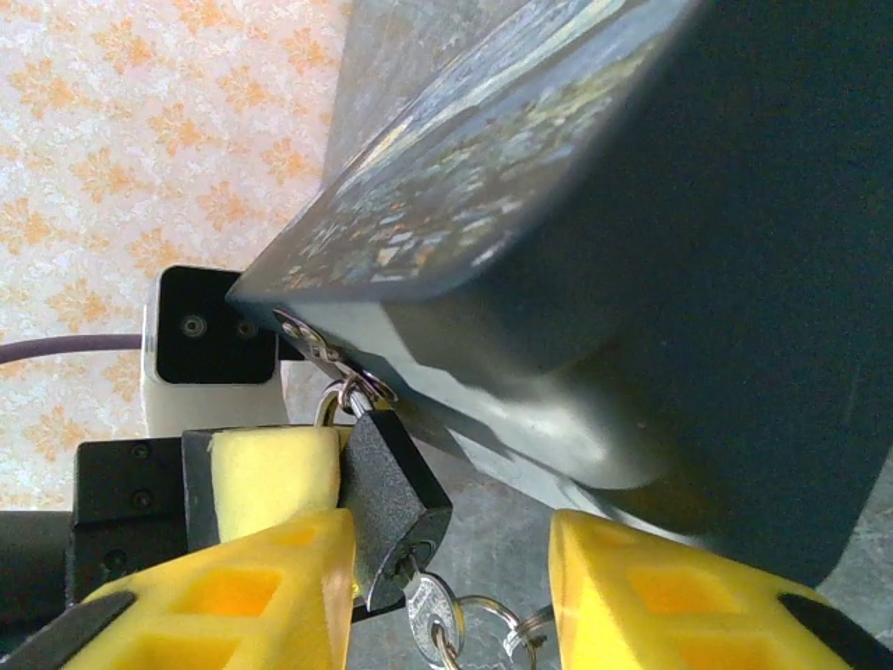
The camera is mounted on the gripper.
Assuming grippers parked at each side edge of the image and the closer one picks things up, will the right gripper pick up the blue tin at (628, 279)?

yes

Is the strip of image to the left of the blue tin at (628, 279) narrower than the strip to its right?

no

